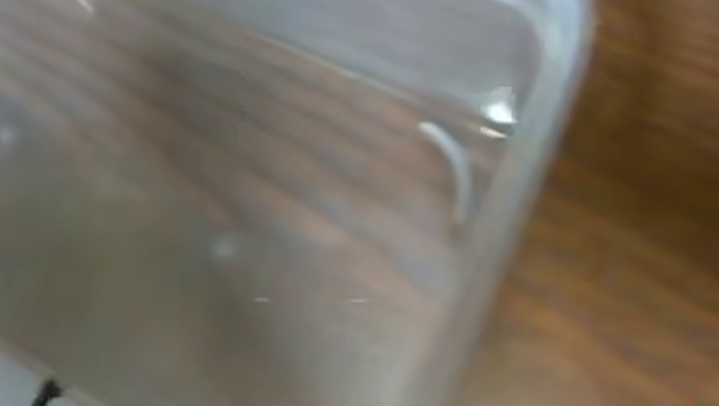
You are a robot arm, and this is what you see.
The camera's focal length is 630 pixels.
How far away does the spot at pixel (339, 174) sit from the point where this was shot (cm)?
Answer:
Approx. 22.9 cm.
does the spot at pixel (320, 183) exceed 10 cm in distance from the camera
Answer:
Yes.
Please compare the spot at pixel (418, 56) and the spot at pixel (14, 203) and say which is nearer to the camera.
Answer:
The spot at pixel (418, 56).
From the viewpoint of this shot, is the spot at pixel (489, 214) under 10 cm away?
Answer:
No.
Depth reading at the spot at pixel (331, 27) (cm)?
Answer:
Approx. 24.0 cm.
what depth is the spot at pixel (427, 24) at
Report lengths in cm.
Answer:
Approx. 23.0 cm.
